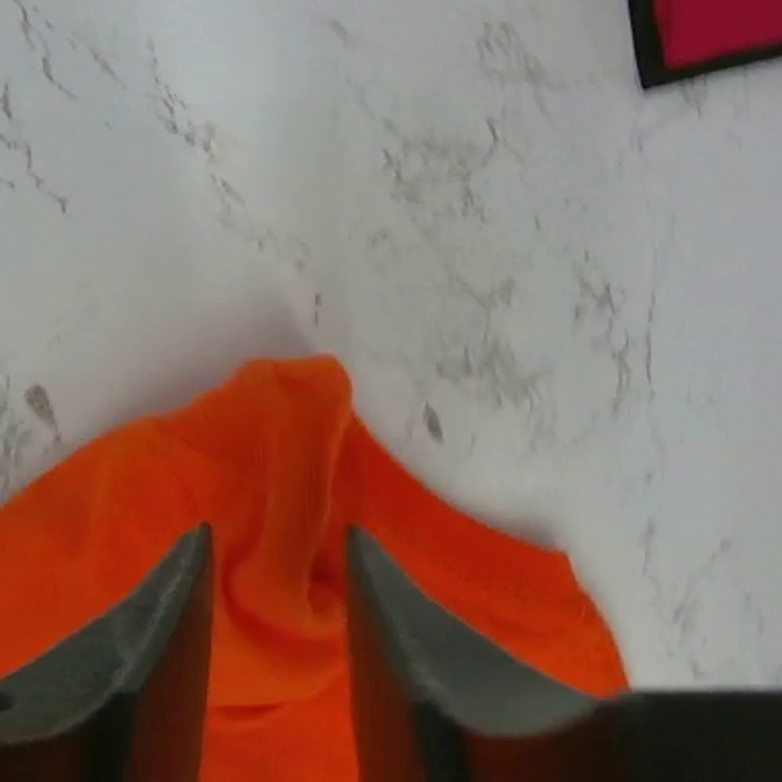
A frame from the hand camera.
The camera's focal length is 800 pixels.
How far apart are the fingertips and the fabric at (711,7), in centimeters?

About 22.3 cm.

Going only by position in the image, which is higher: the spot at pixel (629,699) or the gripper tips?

The gripper tips.

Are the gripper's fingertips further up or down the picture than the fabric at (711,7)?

Down.

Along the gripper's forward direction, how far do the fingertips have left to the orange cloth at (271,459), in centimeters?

About 7.9 cm.

